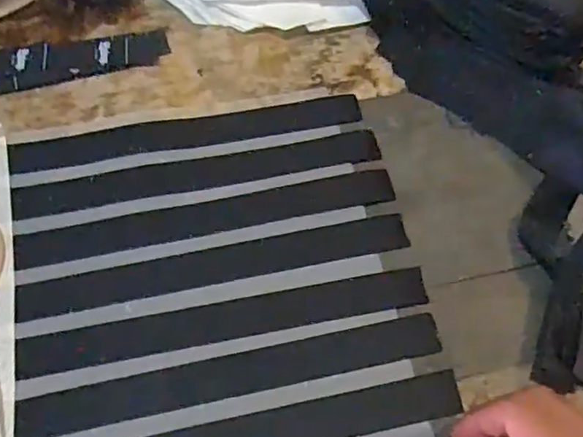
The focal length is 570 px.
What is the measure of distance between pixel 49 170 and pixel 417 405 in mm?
293

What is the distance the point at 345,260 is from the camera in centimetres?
38.5

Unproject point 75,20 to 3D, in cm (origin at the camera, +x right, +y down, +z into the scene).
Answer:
(-17.4, -15.9, 45.7)

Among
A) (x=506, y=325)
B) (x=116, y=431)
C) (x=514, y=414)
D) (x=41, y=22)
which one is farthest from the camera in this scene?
(x=41, y=22)

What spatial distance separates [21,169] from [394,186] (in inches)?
10.39

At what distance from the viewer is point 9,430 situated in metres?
0.323

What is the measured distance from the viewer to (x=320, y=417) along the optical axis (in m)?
0.342

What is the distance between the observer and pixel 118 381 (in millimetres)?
342

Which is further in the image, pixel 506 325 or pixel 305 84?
pixel 305 84

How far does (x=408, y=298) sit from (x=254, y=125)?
0.545 feet

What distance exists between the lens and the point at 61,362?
0.342 metres

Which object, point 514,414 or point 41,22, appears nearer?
point 514,414

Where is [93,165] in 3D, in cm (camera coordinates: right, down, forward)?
(-14.0, -3.7, 40.3)

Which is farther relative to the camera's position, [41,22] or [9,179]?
[41,22]

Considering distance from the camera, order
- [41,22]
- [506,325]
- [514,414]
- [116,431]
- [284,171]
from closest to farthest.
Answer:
1. [514,414]
2. [116,431]
3. [506,325]
4. [284,171]
5. [41,22]

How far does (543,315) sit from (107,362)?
27.2cm

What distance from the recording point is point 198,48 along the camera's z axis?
45.4 centimetres

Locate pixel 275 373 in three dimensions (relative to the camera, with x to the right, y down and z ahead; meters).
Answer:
(-0.010, 0.095, 0.351)

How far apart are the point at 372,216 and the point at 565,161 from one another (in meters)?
0.144

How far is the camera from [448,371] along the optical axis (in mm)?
352

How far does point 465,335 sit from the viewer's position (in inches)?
14.29

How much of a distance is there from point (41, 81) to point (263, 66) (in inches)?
6.71

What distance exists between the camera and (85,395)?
337 millimetres
